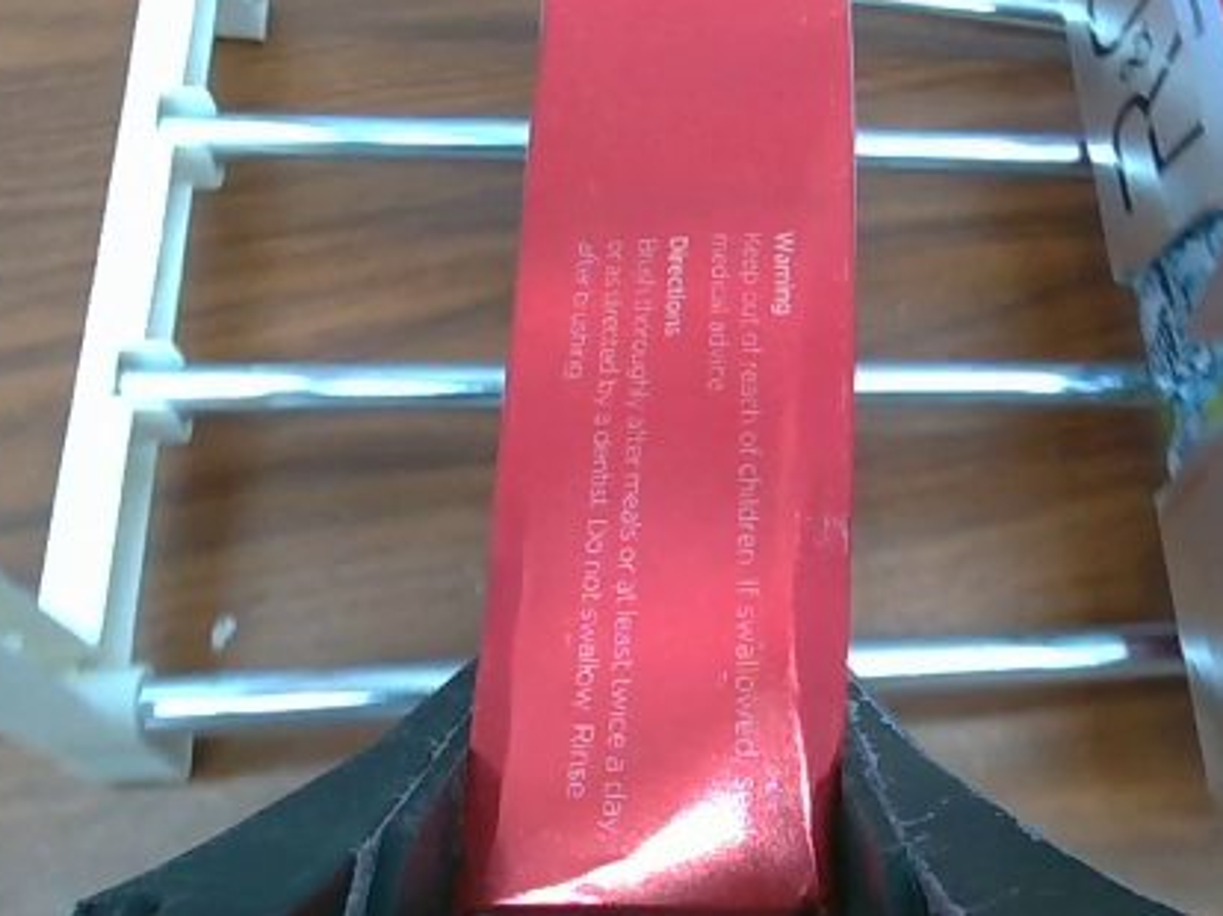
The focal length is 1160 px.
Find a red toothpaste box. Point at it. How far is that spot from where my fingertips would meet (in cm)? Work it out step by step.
Where the fingertips would meet: at (666, 694), depth ≈ 14.8 cm
Red toothpaste box: at (657, 743), depth ≈ 10.7 cm
Forward = object depth - fingertip depth = 10.7 - 14.8 = -4.1 cm
Right of the fingertips ≈ 0.1 cm
Down from the fingertips ≈ -0.2 cm
Straight-line distance = √(forward² + right² + down²) = √((-4.1)² + 0.1² + (-0.2)²) = 4.1 cm
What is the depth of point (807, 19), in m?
0.142
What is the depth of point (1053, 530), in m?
0.245
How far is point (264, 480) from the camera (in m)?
0.229
